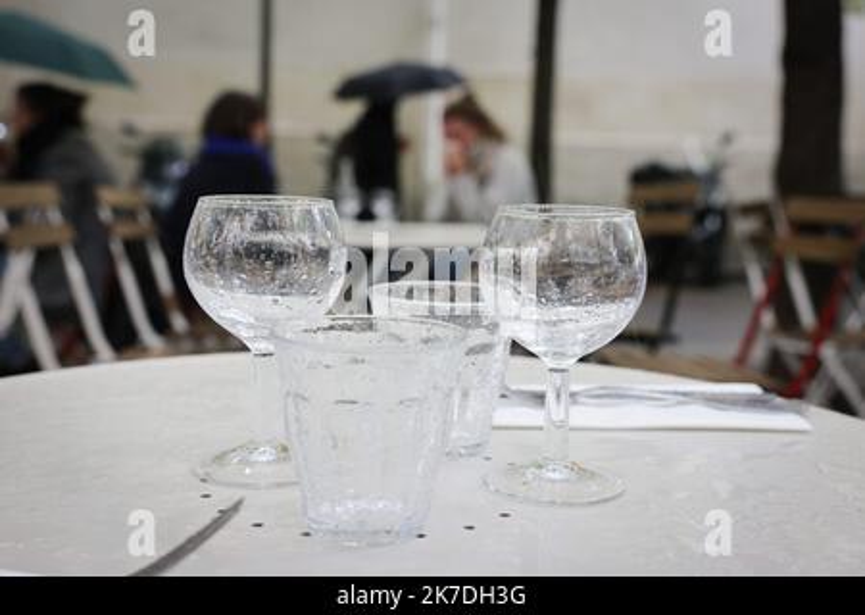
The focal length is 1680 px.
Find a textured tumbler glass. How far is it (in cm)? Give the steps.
Position in the image: (368, 421)
Endpoints: (360, 544), (375, 318)
Size in the image = √((375 − 360)² + (544 − 318)²) = 226 px
Physical size ≈ 10.2 cm
Distance = focal length × physical size / size in the image = 1680 × 10.2 / 226 = 75.8 cm
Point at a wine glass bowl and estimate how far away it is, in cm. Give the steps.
Position in the image: (562, 319)
Endpoints: (554, 500), (566, 208)
Size in the image = √((566 − 554)² + (500 − 208)²) = 292 px
Physical size ≈ 13.8 cm
Distance = focal length × physical size / size in the image = 1680 × 13.8 / 292 = 79.4 cm
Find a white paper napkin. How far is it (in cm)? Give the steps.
Position in the image: (658, 414)
Endpoints: (496, 410), (804, 418)
Size in the image = √((804 − 496)² + (418 − 410)²) = 308 px
Physical size ≈ 16.3 cm
Distance = focal length × physical size / size in the image = 1680 × 16.3 / 308 = 88.9 cm
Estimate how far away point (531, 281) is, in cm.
79.4
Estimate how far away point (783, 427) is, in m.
0.884
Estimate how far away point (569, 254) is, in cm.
79.2
